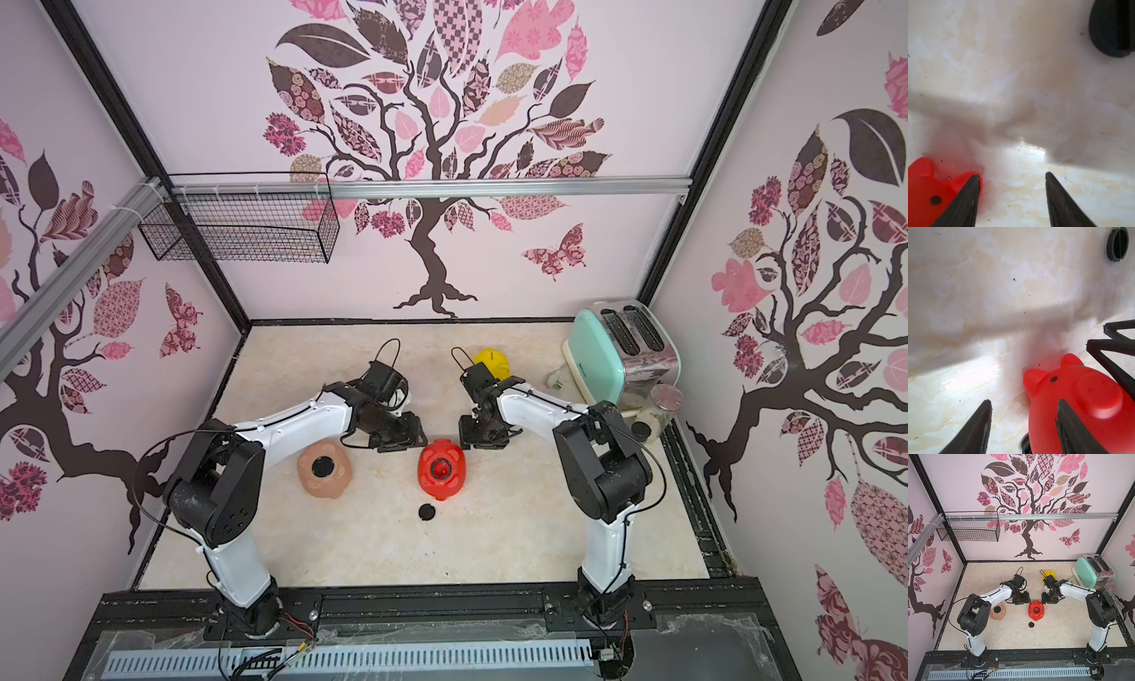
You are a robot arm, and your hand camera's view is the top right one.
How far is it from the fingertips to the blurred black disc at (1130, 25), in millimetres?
114 millimetres

